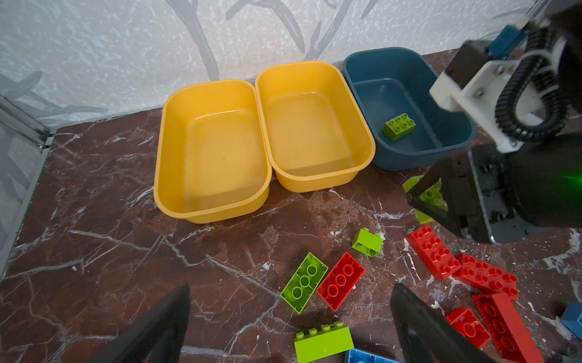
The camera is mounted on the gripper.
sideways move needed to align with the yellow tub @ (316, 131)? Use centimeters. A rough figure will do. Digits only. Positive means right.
6
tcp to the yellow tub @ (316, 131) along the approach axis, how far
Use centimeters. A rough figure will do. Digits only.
33
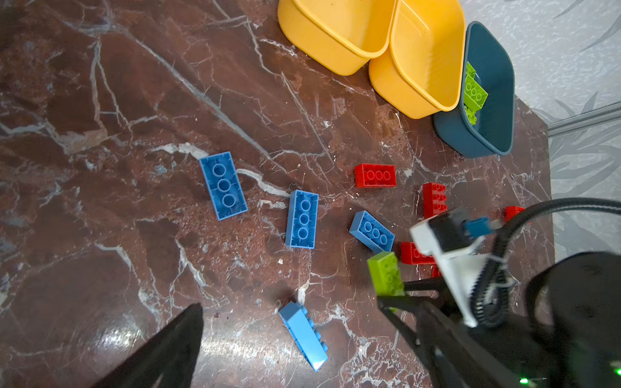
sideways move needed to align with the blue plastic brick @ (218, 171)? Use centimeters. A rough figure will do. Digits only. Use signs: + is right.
-10
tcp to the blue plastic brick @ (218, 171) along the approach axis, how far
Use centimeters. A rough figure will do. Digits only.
16
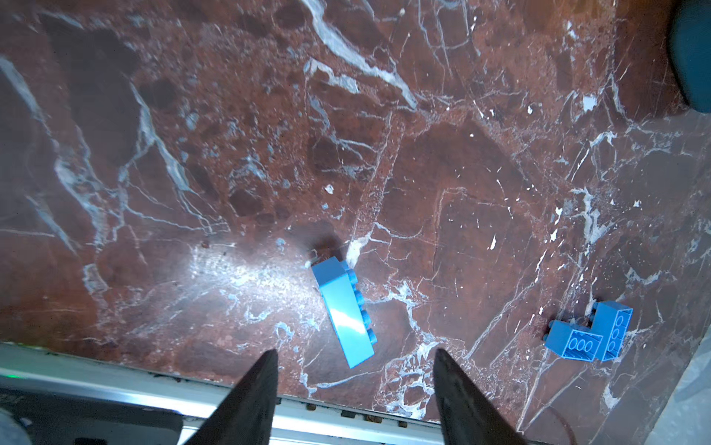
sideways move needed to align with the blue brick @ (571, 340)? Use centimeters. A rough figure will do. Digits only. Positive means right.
24
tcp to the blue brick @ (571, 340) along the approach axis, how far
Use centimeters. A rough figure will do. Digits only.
13
